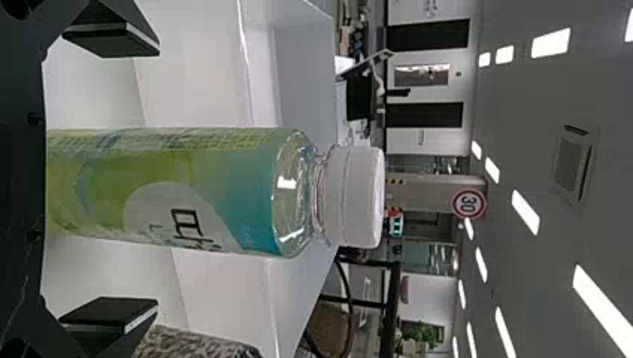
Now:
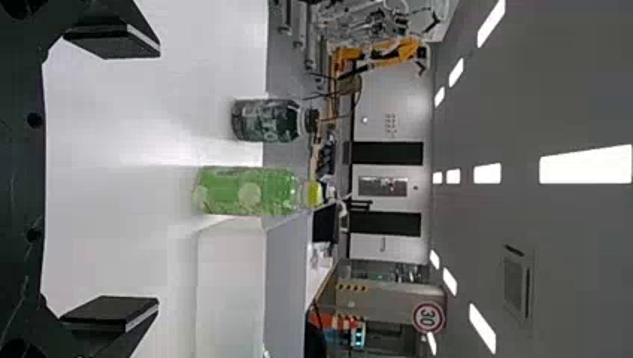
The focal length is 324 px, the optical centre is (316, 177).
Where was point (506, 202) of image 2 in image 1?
[571, 75]
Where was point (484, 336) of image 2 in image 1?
[526, 219]
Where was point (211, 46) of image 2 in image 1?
out of view
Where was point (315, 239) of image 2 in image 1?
[350, 116]
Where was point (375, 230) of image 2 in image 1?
[413, 123]
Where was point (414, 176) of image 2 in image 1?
[457, 61]
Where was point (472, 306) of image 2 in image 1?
[515, 192]
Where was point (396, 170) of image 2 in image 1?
[436, 56]
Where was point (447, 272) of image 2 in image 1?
[489, 161]
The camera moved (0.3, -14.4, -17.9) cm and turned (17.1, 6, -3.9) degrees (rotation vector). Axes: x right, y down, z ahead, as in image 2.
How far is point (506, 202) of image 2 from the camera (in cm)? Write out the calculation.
Same point in image 1: (571, 75)
Lens distortion: small
With the camera's turn undone = (571, 75) rotated by (-17.1, -6, 3.9) degrees = (514, 193)
Shift in y = 193 - 202 = -9 px, too small to triangulate
Estimated depth ≈ 425.4 cm
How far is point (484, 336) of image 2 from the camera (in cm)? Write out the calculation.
Same point in image 1: (526, 219)
Lens distortion: small
With the camera's turn undone = (526, 219) rotated by (-17.1, -6, 3.9) degrees = (490, 333)
Shift in x = 490 - 484 = 6 px, too small to triangulate
Estimated depth ≈ 479.5 cm
